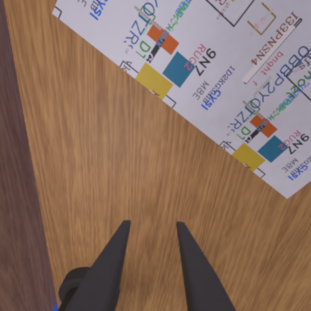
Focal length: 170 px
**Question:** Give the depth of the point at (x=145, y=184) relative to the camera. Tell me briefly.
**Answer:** About 7.9 in.

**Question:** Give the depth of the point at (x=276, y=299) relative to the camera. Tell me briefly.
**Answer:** About 10.3 in.

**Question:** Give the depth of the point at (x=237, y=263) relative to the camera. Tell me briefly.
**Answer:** About 9.4 in.

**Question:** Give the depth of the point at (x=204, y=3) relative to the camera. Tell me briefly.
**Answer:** About 5.5 in.

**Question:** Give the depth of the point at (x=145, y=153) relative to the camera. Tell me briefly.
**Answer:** About 7.4 in.

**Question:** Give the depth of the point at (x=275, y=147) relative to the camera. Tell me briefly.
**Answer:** About 7.0 in.

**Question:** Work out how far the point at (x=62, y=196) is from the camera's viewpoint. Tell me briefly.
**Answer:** About 8.3 in.

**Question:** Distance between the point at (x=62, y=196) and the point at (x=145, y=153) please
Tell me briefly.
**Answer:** About 4.7 in.

